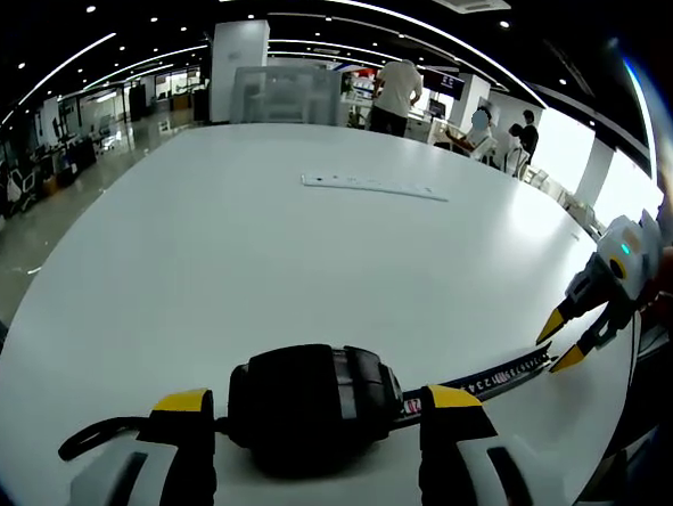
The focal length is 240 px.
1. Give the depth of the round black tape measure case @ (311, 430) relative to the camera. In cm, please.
7 cm
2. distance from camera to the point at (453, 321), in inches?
9 in
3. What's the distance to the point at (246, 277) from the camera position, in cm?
22 cm
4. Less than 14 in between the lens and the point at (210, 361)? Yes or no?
yes
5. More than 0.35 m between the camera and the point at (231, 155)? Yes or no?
yes
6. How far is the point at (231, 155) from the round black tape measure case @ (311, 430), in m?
0.55 m
